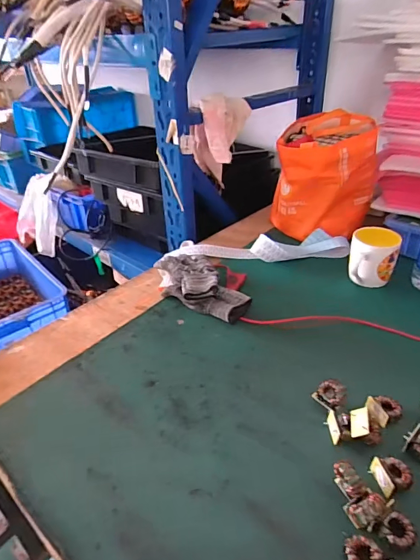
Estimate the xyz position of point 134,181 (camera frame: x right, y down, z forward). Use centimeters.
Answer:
(-19.5, -25.6, 101.8)

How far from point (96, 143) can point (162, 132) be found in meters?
0.323

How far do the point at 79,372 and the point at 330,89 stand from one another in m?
1.002

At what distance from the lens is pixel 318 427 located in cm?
49.3

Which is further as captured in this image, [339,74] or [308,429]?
[339,74]

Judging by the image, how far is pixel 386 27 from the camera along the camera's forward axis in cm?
80.2

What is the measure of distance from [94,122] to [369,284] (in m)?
1.466

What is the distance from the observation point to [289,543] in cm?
38.7

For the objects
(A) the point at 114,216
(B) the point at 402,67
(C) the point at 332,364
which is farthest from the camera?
(A) the point at 114,216

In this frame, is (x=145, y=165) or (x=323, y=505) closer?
(x=323, y=505)

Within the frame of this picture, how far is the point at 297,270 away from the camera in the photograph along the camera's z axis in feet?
2.558

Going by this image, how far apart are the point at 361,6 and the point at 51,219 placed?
114.9 centimetres

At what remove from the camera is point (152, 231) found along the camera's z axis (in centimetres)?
114.1

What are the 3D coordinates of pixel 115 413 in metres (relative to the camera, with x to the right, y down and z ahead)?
(-0.126, 0.178, 0.523)

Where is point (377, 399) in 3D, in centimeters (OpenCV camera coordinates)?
(21.7, 15.5, 50.9)

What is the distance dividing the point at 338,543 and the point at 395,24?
2.968 feet

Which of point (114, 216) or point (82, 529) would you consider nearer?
point (82, 529)

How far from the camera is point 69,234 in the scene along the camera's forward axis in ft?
4.371

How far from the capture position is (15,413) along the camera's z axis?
20.74 inches

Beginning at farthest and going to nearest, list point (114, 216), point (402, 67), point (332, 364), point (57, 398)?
point (114, 216)
point (402, 67)
point (332, 364)
point (57, 398)

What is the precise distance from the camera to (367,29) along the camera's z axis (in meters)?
0.829

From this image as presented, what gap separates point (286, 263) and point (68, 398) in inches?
18.82

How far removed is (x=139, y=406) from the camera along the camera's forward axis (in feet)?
1.746
